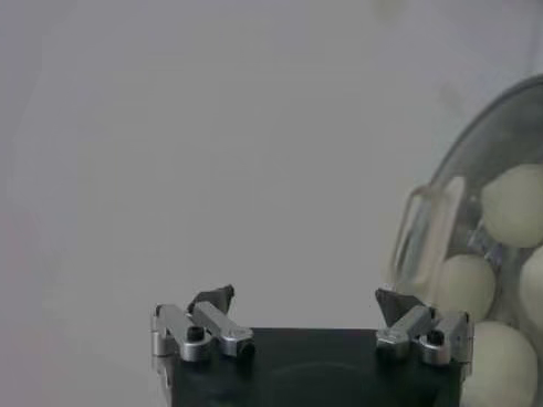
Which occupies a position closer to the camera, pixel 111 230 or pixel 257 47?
pixel 111 230

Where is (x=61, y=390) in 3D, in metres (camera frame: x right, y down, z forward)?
(-0.322, 0.287, 0.570)

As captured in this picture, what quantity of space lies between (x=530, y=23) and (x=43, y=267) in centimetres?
98.9

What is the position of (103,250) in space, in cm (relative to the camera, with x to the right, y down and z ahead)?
(-27.8, 7.8, 61.6)

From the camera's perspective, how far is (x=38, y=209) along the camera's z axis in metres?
0.617

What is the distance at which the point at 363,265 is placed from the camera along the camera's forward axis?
63.7cm

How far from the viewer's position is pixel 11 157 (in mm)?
621

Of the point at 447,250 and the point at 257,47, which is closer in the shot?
the point at 447,250

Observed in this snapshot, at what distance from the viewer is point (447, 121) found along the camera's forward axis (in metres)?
0.648

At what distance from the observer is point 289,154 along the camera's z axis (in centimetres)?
66.0

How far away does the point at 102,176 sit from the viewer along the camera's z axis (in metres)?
0.632

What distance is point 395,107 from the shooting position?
65.4cm

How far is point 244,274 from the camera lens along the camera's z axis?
62.5 centimetres

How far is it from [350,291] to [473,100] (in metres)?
0.421

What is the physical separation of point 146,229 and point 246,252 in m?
0.172

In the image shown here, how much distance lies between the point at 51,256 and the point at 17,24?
0.396 meters

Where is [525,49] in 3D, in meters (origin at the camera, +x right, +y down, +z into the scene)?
(0.491, -0.297, 0.670)

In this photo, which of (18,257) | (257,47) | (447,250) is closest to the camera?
(447,250)

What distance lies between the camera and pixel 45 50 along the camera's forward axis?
2.103ft

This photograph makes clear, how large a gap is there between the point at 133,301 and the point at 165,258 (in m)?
0.084

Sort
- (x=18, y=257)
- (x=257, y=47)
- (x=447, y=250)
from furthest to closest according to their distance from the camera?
(x=257, y=47), (x=18, y=257), (x=447, y=250)

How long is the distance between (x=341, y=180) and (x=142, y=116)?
1.214 feet
